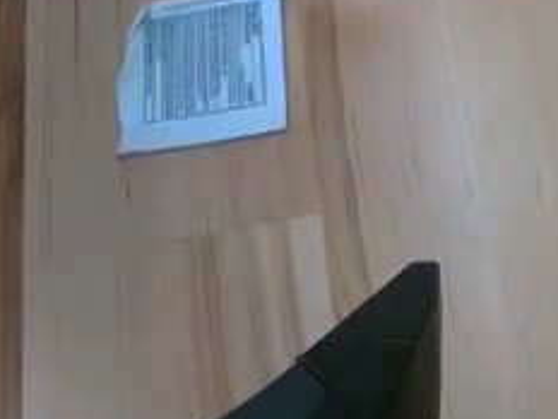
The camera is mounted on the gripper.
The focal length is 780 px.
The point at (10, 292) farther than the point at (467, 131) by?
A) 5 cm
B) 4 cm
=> B) 4 cm
